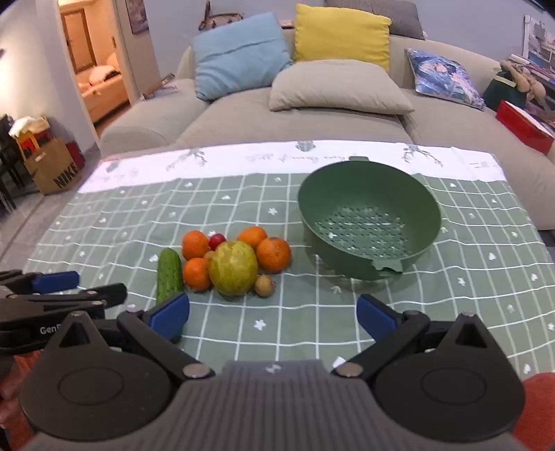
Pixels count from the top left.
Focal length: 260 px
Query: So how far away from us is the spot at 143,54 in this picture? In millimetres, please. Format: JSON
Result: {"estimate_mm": 2001}
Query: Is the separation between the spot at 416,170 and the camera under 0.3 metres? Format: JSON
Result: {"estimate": false}
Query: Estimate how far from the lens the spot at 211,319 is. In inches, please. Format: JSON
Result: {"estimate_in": 12.2}
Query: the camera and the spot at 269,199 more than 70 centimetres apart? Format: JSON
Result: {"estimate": false}
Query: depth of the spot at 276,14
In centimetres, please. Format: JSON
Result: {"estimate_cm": 99.3}
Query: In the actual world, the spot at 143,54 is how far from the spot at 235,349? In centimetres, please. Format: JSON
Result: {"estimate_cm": 297.8}
